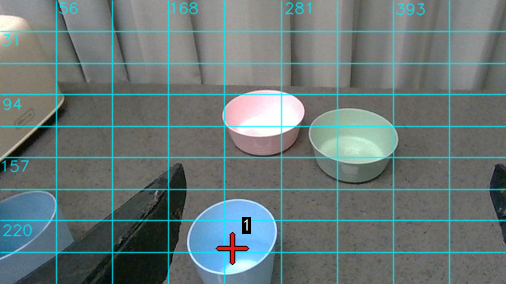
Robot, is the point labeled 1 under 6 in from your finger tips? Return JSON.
{"value": false}
